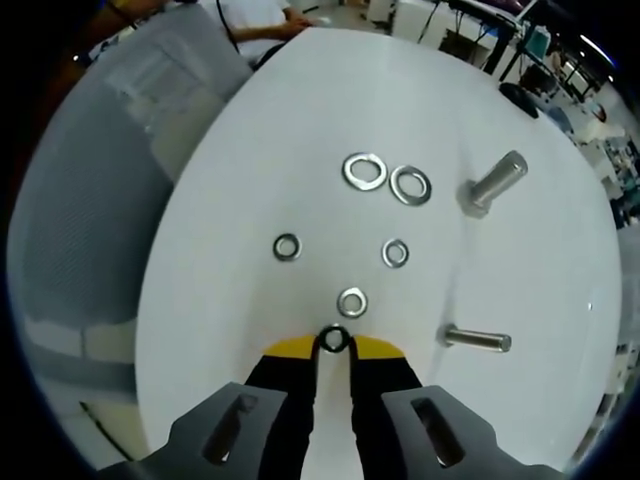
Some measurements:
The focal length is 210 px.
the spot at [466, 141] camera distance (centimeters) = 16.8
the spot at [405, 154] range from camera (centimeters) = 15.9
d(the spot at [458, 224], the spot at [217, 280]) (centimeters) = 18.2
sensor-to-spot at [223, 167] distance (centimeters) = 15.8
